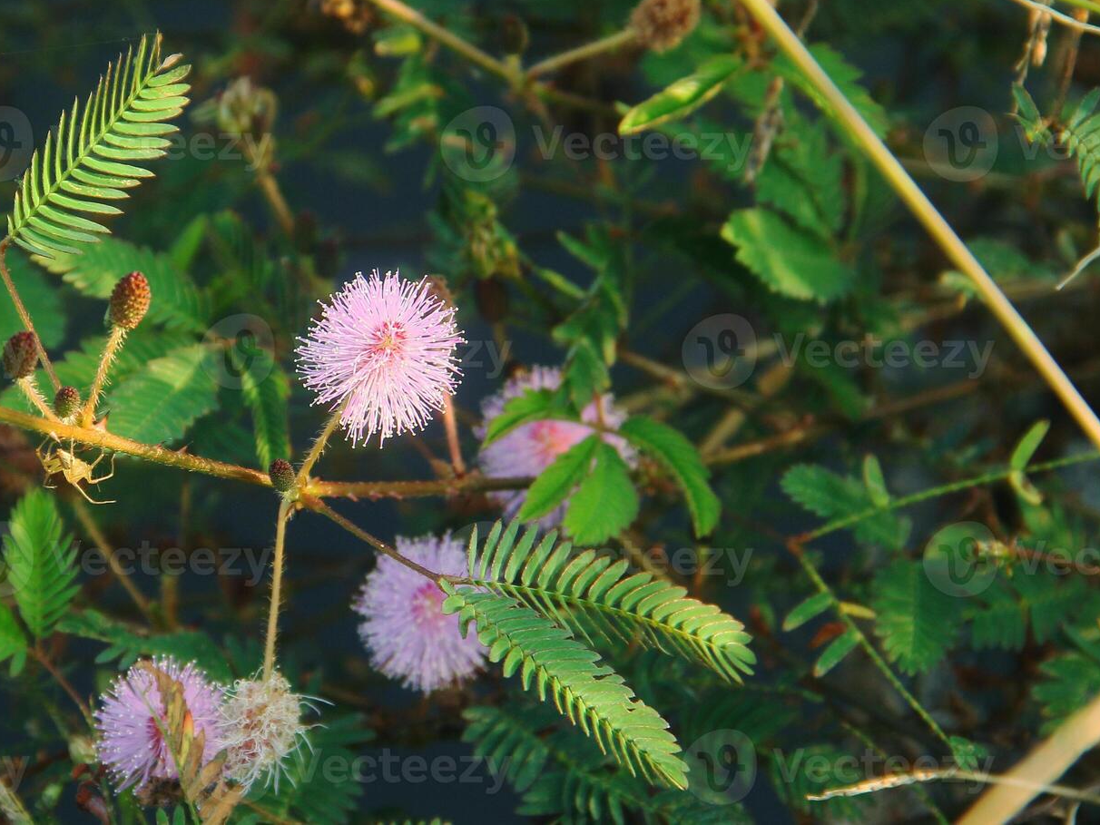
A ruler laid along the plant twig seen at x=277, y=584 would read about 0.021m.
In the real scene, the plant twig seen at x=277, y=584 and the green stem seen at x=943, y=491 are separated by 0.094m, point to point.
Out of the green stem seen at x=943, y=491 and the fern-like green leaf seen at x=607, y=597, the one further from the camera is the green stem.
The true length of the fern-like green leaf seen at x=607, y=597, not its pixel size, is 0.035m.
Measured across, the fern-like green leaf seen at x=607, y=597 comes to 0.009m.
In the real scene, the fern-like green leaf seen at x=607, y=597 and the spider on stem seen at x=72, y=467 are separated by 0.062m, point to point.
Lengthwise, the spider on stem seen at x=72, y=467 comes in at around 0.010m.
